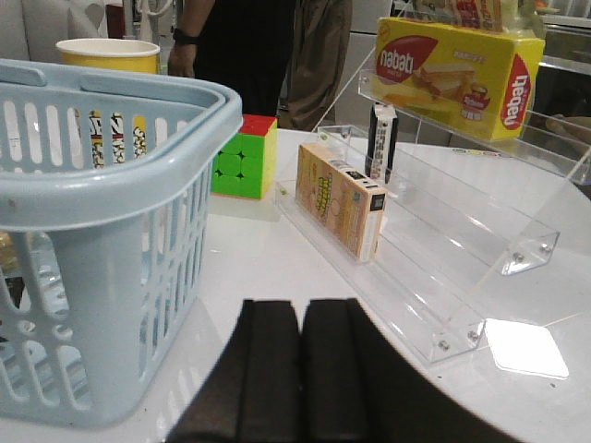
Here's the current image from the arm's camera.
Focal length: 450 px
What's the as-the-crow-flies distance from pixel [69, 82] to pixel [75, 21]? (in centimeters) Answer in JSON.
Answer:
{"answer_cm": 125.1}
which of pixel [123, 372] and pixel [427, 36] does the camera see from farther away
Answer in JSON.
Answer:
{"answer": "pixel [427, 36]"}
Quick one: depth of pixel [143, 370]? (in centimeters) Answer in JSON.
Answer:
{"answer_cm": 29.7}
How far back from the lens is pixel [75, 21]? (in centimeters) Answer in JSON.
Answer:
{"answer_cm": 142.9}
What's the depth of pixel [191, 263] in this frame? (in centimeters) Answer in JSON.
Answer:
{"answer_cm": 35.6}
